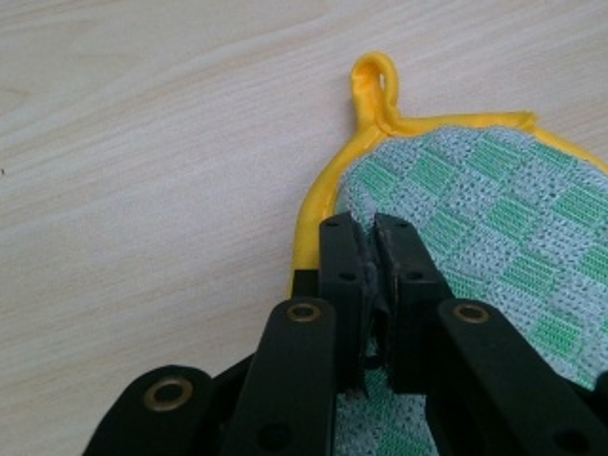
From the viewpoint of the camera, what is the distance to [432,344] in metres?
0.074

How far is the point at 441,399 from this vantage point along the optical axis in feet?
0.235

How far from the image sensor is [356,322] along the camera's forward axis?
8.0cm

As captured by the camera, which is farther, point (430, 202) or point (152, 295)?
point (152, 295)

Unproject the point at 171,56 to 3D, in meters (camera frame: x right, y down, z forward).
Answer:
(-0.049, -0.064, 0.156)

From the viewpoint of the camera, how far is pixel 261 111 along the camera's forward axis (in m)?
0.148

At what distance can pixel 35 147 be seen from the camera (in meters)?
0.150

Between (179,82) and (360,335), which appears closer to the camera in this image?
(360,335)

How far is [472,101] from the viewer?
0.143 m

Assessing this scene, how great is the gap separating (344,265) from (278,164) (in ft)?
0.220

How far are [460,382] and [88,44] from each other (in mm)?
171

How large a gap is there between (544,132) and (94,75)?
0.532ft

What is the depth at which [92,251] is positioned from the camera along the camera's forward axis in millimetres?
140

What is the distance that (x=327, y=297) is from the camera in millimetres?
79

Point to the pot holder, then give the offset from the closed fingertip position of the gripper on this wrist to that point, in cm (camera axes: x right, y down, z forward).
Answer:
[536,249], offset (4.2, -0.2, -1.3)

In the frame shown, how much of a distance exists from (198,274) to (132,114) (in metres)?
0.064

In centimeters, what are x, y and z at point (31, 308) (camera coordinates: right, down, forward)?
(-8.7, 2.6, 13.7)

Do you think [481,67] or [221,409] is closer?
[221,409]
